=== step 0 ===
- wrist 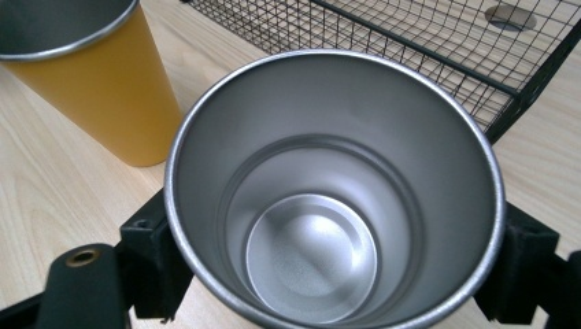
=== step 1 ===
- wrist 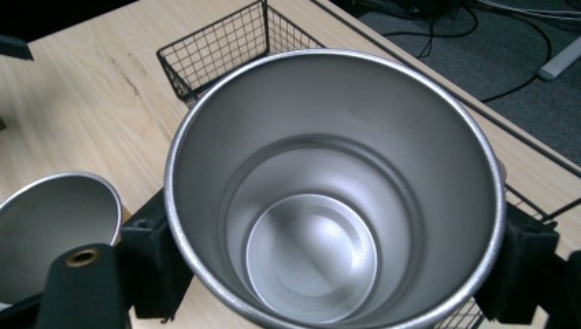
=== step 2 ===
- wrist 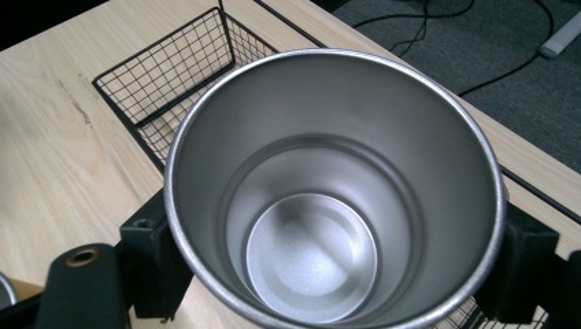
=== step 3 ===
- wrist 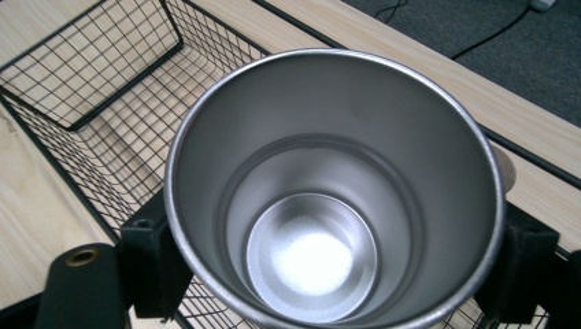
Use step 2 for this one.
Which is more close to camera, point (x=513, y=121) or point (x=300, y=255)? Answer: point (x=300, y=255)
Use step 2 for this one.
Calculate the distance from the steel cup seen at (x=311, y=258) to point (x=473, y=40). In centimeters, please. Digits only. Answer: 155.3
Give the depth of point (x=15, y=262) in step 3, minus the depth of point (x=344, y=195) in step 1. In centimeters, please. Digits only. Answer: 11.5
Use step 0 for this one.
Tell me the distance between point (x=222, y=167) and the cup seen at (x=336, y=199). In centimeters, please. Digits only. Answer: 5.6
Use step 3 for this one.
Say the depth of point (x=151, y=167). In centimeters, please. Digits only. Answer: 26.2
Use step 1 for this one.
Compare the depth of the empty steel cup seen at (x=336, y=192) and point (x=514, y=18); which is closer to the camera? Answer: empty steel cup seen at (x=336, y=192)
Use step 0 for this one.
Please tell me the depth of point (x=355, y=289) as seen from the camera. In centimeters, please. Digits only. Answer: 10.7
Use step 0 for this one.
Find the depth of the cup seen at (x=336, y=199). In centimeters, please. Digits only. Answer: 12.7
